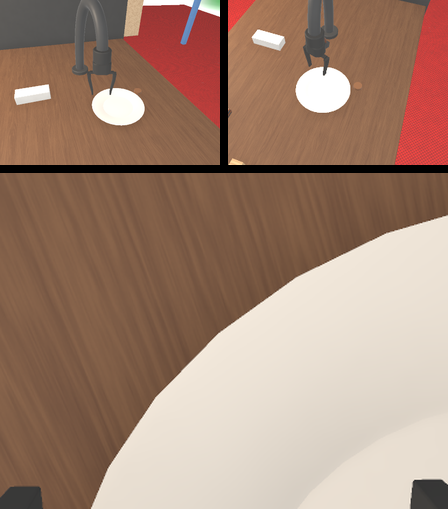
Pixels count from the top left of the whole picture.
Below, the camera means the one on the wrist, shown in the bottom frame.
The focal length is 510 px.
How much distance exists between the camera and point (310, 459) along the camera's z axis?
0.12m

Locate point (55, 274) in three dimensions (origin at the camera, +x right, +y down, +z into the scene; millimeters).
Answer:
(-39, -15, 118)

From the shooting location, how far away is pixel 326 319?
109 mm

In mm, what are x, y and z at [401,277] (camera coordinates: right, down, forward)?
(37, -13, 107)

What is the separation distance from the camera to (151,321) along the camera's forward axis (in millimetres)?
121

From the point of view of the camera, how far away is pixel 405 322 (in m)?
0.11

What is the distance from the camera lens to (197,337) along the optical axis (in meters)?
0.12

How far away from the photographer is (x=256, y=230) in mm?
117

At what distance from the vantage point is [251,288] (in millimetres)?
120

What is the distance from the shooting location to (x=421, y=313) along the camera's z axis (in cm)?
11.1
